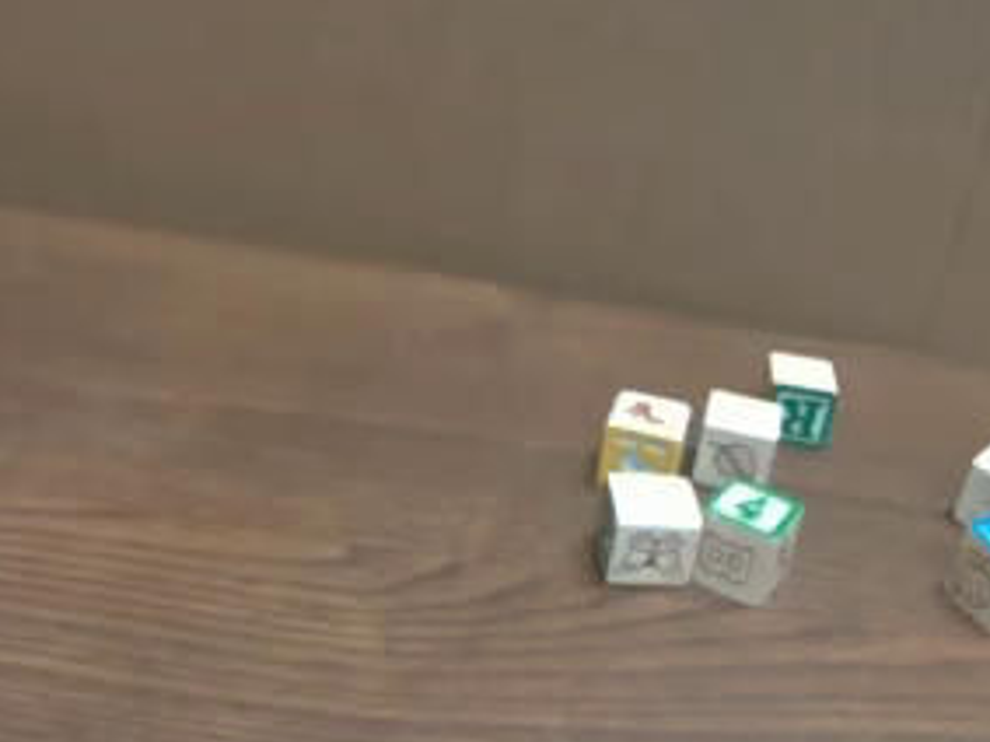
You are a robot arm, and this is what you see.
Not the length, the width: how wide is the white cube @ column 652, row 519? about 34 millimeters
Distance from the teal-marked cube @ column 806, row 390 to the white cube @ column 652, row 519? about 138 millimeters
